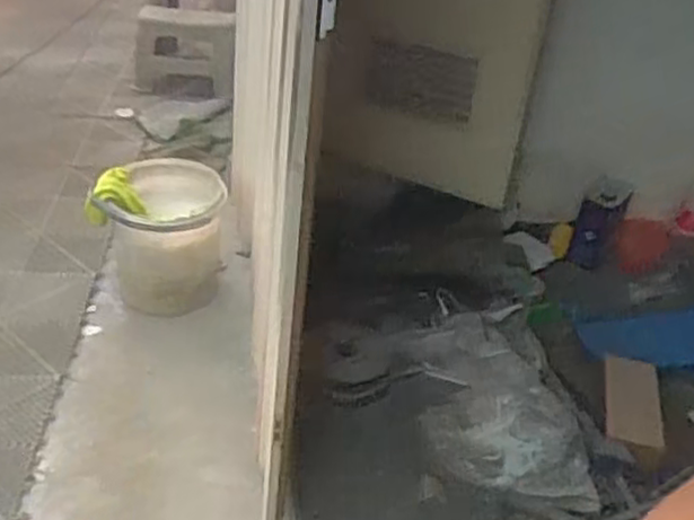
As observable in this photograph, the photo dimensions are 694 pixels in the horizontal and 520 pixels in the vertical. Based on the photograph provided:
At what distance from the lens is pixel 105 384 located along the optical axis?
1.860 m

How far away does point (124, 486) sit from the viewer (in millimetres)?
1659

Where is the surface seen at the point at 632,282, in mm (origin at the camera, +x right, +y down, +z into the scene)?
(836, 66, 2334)

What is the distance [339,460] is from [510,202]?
1.100 m

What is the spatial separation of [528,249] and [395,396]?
2.469 feet

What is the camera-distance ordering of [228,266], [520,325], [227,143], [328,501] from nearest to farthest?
[328,501]
[520,325]
[228,266]
[227,143]

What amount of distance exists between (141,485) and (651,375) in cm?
127.1

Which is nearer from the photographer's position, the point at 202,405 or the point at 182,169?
the point at 202,405

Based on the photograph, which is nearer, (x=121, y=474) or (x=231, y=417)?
(x=121, y=474)

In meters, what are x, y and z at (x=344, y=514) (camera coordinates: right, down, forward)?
(-0.004, 0.500, 1.593)

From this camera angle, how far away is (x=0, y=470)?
1625mm

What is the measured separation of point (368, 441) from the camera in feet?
5.798

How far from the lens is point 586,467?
1.728 m

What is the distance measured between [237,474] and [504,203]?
4.035ft

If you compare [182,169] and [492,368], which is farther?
[182,169]

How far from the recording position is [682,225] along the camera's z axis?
2408 millimetres

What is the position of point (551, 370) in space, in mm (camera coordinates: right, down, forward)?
(489, 264, 1917)

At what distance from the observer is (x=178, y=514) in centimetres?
158.5

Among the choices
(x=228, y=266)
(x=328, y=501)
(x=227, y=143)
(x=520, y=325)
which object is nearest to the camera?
(x=328, y=501)

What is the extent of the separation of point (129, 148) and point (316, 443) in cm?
143.0

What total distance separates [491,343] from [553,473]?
36.0 cm

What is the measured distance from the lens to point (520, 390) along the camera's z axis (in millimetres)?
1867

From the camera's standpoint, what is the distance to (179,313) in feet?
6.780
